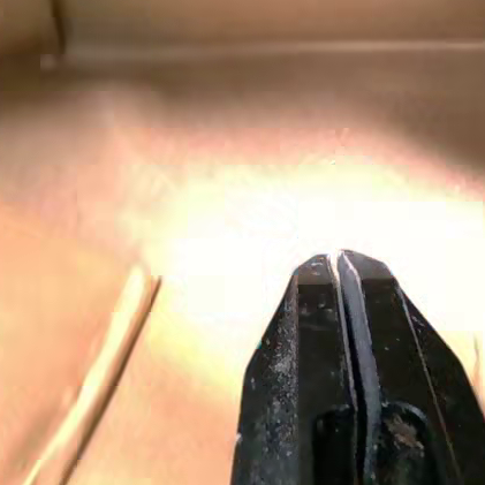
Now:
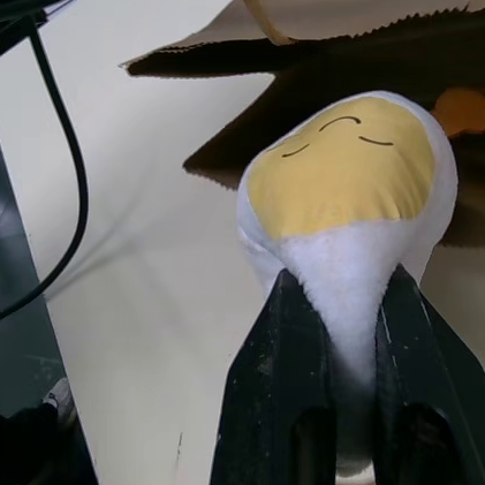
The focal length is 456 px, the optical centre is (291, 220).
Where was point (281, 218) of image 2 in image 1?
moved
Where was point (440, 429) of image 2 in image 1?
on the gripper
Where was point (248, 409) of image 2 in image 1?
on the gripper
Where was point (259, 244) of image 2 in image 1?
moved
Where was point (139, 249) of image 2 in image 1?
out of view
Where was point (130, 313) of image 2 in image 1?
out of view
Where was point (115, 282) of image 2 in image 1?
out of view
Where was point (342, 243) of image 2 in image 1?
moved
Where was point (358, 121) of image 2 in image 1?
out of view
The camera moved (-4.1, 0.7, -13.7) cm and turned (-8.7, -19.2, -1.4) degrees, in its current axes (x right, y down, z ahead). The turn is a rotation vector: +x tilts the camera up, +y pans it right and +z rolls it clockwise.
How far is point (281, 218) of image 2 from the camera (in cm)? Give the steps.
Same point in image 1: it moved, so can't triangulate
Depth by eye ≈ 8.3 cm
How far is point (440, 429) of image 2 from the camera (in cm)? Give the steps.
Same point in image 1: it moves with the camera, so can't triangulate
Depth by eye ≈ 5.8 cm
